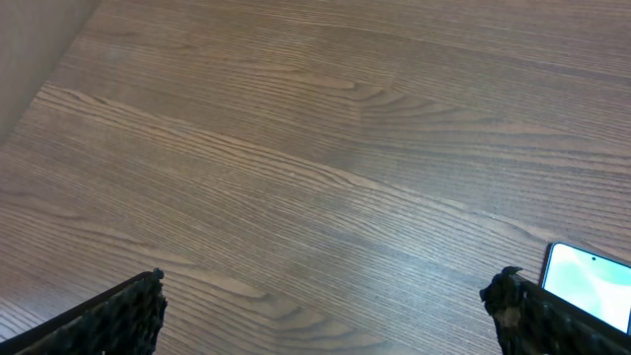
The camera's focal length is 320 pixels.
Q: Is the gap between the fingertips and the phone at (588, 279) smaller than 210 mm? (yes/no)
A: No.
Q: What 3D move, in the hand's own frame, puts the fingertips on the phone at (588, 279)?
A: Right: 269 mm, down: 156 mm, forward: 168 mm.
